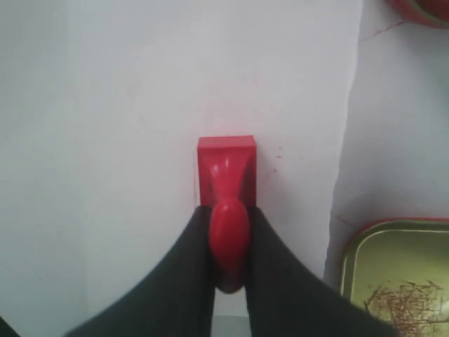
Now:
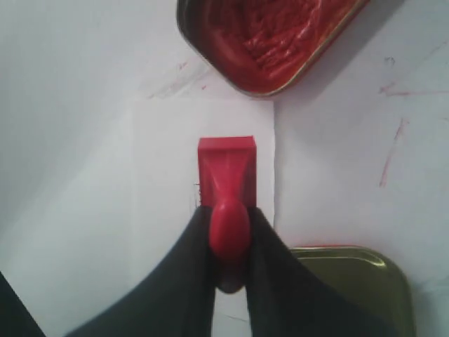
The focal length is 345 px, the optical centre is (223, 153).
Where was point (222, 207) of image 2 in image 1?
moved
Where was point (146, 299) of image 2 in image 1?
on the gripper
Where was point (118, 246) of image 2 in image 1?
[152, 195]
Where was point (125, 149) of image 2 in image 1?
[189, 64]
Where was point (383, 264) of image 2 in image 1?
out of view
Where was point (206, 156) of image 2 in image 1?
moved
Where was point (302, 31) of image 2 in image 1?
out of view
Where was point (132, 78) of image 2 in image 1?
out of view
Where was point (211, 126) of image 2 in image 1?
[335, 55]
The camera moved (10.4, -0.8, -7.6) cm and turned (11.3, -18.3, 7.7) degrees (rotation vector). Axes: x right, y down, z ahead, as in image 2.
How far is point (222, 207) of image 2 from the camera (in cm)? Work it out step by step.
In image 1: it moved, so can't triangulate
Depth: about 9.7 cm
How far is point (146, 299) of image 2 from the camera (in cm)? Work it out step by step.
In image 1: it moves with the camera, so can't triangulate
Depth: about 7.2 cm
